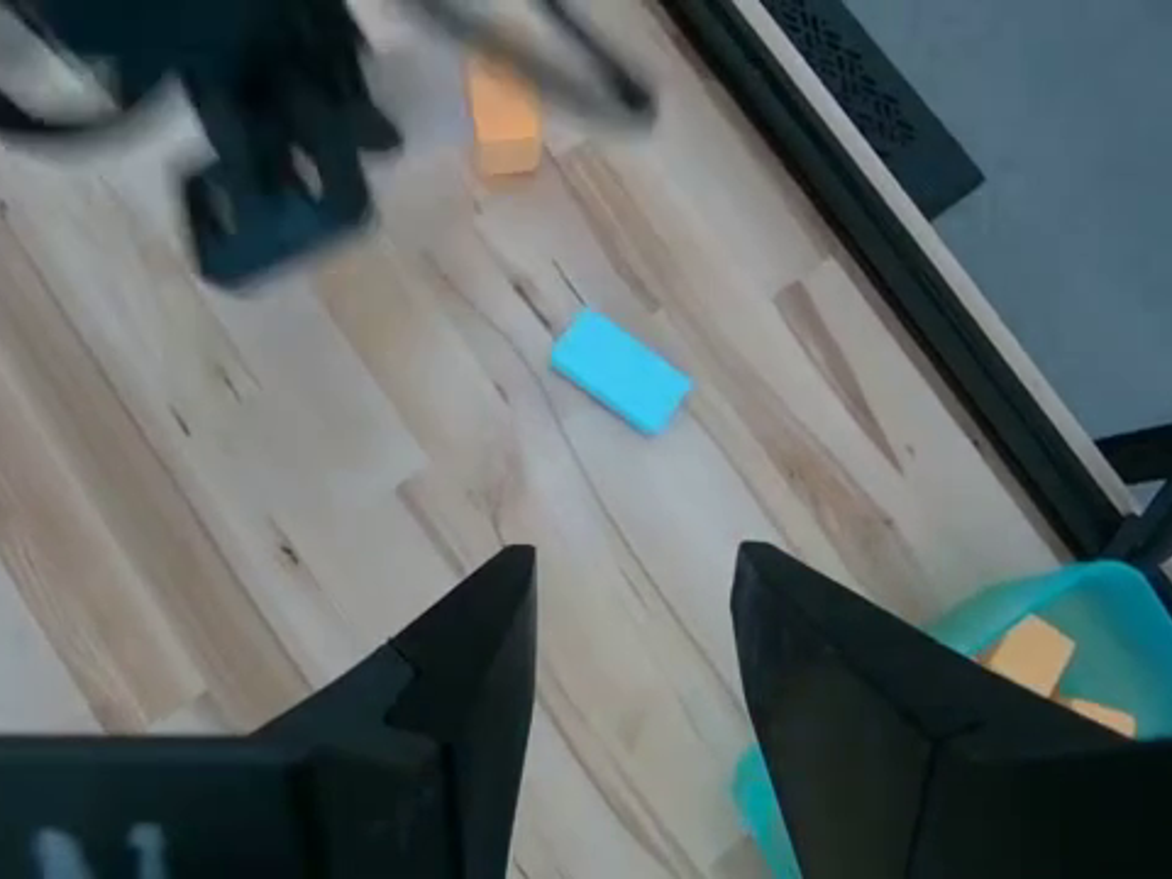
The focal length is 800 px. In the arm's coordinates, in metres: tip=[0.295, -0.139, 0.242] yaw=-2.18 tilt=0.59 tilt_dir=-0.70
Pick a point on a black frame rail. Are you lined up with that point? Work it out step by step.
Black frame rail: at (1080, 511)
Spot straight below the gripper: (551, 614)
Gap right in the picture ≈ 0.249 m
Gap up in the picture ≈ 0.047 m
Picture right, in the arm's axes = (cos(yaw), sin(yaw)) = (cos(-2.18), sin(-2.18)) = (-0.572, -0.820)
Picture up, in the arm's axes = (-sin(yaw), cos(yaw)) = (0.820, -0.572)
Move = gap right × picture right + gap up × picture up = 0.249 × (-0.572, -0.820) + 0.047 × (0.820, -0.572) = (-0.104, -0.231) m
Goal = tip + move = (0.295, -0.139) + (-0.104, -0.231) = (0.191, -0.370) m
Distance to move = √((-0.104)² + (-0.231)²) = 0.253 m
Lined up (within 0.02 m)? 0.253 ≥ 0.02, so no
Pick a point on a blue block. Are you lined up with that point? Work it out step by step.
Blue block: at (604, 357)
Spot straight below the gripper: (551, 614)
Gap right in the picture ≈ 0.022 m
Gap up in the picture ≈ 0.114 m
Picture right, in the arm's axes = (cos(yaw), sin(yaw)) = (cos(-2.18), sin(-2.18)) = (-0.572, -0.820)
Picture up, in the arm's axes = (-sin(yaw), cos(yaw)) = (0.820, -0.572)
Move = gap right × picture right + gap up × picture up = 0.022 × (-0.572, -0.820) + 0.114 × (0.820, -0.572) = (0.081, -0.083) m
Goal = tip + move = (0.295, -0.139) + (0.081, -0.083) = (0.376, -0.222) m
Distance to move = √(0.081² + (-0.083)²) = 0.116 m
Lined up (within 0.02 m)? 0.116 ≥ 0.02, so no
